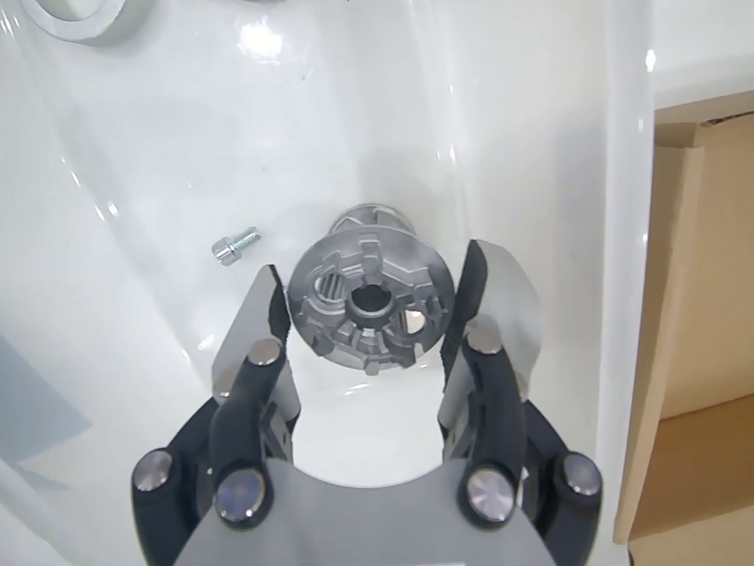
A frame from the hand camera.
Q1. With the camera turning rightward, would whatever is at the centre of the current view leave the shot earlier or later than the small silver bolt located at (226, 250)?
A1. later

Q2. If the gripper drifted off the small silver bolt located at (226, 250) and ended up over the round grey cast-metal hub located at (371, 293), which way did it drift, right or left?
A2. right

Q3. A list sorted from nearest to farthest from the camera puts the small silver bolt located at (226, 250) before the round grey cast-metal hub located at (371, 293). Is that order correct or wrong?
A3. wrong

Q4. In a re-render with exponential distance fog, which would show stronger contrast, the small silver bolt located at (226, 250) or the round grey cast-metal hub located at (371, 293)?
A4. the round grey cast-metal hub

